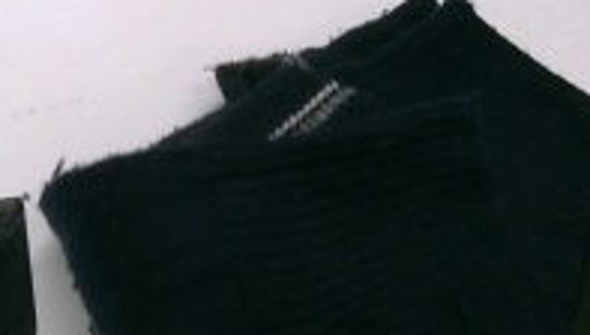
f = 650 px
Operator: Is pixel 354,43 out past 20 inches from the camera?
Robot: No
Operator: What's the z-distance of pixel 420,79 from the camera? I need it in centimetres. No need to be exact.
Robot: 26 centimetres
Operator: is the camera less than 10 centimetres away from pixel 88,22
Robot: No
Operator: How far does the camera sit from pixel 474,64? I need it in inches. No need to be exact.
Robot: 10 inches
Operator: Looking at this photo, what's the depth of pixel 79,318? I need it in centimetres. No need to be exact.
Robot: 18 centimetres
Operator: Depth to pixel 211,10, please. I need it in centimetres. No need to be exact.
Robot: 29 centimetres
